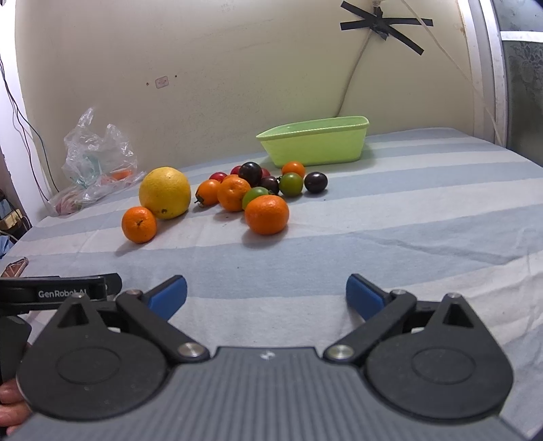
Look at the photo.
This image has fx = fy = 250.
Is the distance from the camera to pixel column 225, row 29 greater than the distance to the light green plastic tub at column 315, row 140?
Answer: yes
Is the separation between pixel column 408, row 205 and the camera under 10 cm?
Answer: no
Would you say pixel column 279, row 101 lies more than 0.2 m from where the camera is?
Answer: yes
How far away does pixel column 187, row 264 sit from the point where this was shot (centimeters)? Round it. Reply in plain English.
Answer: Pixel column 187, row 264 appears at a camera distance of 22 cm.
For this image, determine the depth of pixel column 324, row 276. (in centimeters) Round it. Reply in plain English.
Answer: Along the camera's viewing axis, pixel column 324, row 276 is 17 cm out.
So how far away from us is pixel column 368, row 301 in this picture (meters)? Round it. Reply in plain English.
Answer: In this image, the depth of pixel column 368, row 301 is roughly 0.11 m.
